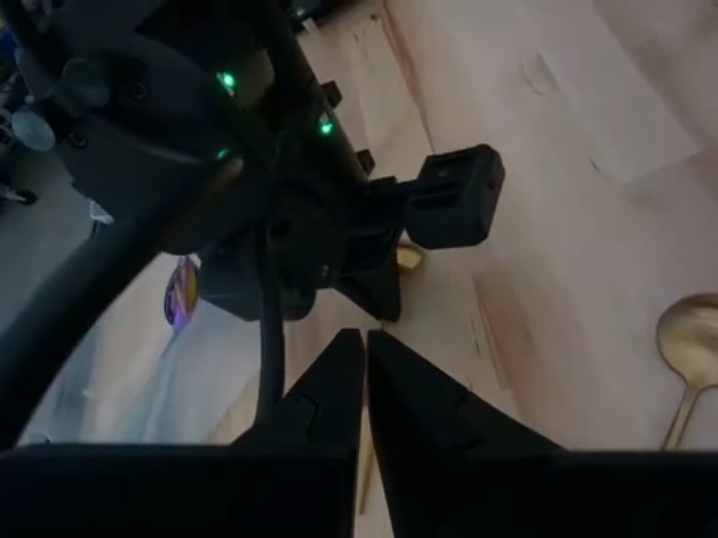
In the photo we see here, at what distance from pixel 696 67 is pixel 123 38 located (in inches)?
12.26

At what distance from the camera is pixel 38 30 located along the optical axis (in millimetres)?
129

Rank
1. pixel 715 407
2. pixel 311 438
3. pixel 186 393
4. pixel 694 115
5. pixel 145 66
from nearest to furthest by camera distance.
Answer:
1. pixel 311 438
2. pixel 145 66
3. pixel 715 407
4. pixel 694 115
5. pixel 186 393

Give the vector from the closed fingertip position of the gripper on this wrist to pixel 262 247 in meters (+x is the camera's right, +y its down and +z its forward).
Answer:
(-0.043, -0.029, 0.088)

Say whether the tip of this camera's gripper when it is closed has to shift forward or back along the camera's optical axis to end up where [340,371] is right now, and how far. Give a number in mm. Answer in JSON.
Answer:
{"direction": "back", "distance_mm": 28}

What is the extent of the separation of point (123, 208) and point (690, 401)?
9.74 inches

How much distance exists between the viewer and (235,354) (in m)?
0.376

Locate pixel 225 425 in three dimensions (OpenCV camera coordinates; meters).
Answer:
(-0.099, 0.115, 0.350)

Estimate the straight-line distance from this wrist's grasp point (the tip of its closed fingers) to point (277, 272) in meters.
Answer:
0.100

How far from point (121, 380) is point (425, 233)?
13.85 inches

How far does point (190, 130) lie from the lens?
140 millimetres

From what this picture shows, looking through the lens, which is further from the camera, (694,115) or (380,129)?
(380,129)

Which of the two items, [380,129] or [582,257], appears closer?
[582,257]

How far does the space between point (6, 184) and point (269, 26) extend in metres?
3.779

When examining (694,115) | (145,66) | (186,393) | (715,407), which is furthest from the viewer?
(186,393)

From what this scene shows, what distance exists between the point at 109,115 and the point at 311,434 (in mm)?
119

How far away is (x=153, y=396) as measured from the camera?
15.77 inches

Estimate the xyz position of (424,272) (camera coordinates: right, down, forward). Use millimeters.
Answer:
(42, 3, 324)

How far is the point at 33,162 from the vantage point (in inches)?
133.53

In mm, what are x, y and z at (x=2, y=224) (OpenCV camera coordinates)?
(-2499, -309, 3198)

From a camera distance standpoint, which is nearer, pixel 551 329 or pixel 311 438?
pixel 311 438

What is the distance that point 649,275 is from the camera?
256mm

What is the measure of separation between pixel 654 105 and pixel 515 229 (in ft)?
0.349

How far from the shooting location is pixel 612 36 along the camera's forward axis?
332 millimetres

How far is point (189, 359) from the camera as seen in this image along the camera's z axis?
39.9 centimetres

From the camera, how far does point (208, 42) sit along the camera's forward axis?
0.478 feet

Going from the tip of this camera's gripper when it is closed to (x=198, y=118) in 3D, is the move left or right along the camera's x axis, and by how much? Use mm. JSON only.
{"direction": "left", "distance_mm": 50}
